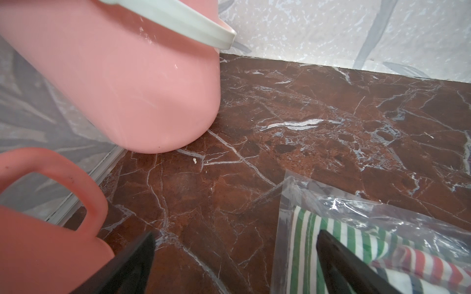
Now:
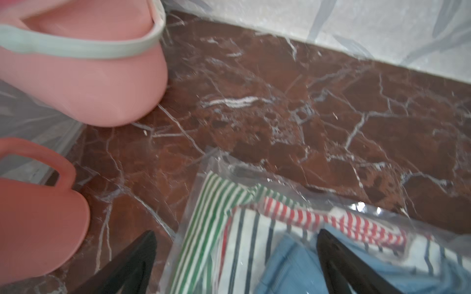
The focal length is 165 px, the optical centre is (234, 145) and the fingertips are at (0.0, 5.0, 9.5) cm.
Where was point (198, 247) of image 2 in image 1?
out of view
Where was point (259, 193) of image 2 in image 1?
[393, 243]
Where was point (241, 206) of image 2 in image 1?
[376, 264]
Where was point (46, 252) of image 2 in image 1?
out of view
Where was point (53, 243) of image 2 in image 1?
out of view
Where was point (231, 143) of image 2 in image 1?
[307, 171]
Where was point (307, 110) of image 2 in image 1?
[389, 130]
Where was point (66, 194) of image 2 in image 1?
[89, 244]
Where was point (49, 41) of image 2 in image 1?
out of view
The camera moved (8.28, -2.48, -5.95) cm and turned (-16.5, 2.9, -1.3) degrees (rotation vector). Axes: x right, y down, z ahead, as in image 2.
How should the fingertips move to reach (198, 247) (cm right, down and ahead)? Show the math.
Match in image 1: out of view, so can't triangulate
Depth ~ 18.9 cm
Right of the camera ~ -4.1 cm
Down from the camera ~ 11.0 cm
Offset = (right, down, depth) - fingertips = (-4.1, 11.0, 18.9) - (0.0, 5.0, 9.5) = (-4.1, 6.0, 9.4) cm
Between the fingers? no
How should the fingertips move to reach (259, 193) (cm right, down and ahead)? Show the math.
Match in image 1: (393, 243)
Lens distortion: small
With the camera's turn undone = (393, 243) rotated by (16.5, -2.9, 1.3) degrees = (360, 187)
Disparity in x = 360 - 259 = 101 px
Pixels from centre = 360 - 234 = 126 px
Depth = (focal length * move right - pixels from centre * move ahead) / disparity = (165 * 8.28 - 126 * (-5.95)) / 101 = (1366.2 - (-749.7)) / 101 = 2115.9 / 101 = 20.9 cm
Right of the camera ~ 3.3 cm
Down from the camera ~ 5.7 cm
Offset = (right, down, depth) - fingertips = (3.3, 5.7, 20.9) - (0.0, 5.0, 9.5) = (3.3, 0.7, 11.4) cm
Between the fingers? no
